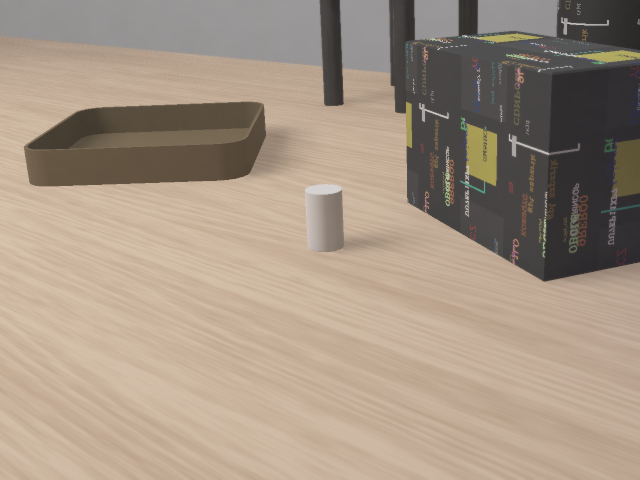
[request] How far back from the lens is the box at (528, 147) (meters)?
[reply] 0.355
[request] Ranking the cap at (324, 217) and the tray at (149, 132) by distance from the camera, which comes out farther?
[reply] tray
[request] Checking: how far is pixel (348, 463) from my camera right now (meters)?
[reply] 0.246
